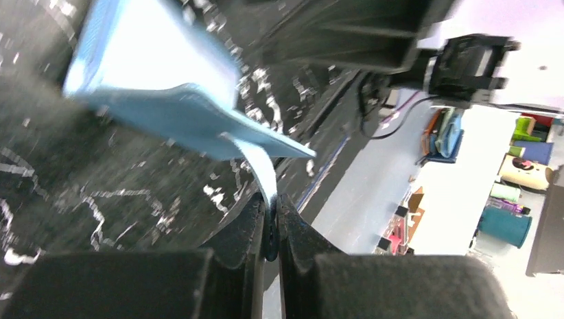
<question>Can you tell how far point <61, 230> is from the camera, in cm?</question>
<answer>16.7 cm.</answer>
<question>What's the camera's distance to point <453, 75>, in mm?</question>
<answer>386 mm.</answer>
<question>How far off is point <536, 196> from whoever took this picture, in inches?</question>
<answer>95.9 in.</answer>
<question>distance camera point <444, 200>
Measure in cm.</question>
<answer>246.0 cm.</answer>
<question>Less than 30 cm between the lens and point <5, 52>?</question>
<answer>Yes.</answer>
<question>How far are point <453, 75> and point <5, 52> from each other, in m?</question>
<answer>0.435 m.</answer>
